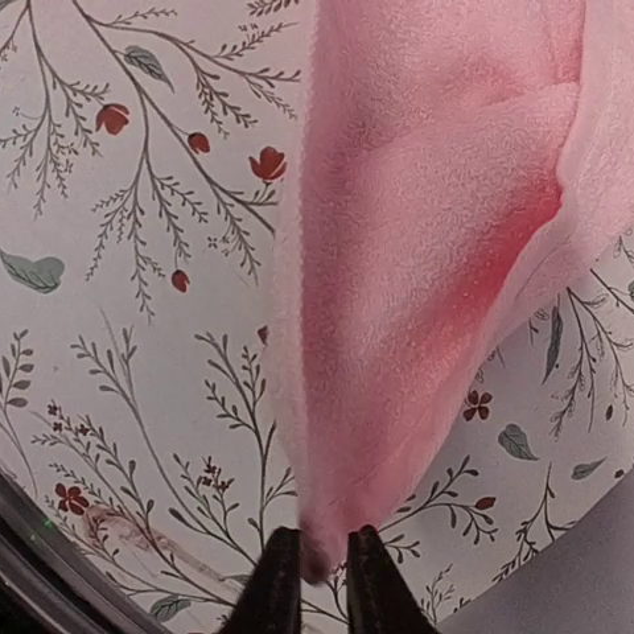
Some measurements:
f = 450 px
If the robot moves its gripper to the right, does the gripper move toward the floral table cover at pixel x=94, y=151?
nope
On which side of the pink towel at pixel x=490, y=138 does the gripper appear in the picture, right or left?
left
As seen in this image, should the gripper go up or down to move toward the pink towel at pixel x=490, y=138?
up
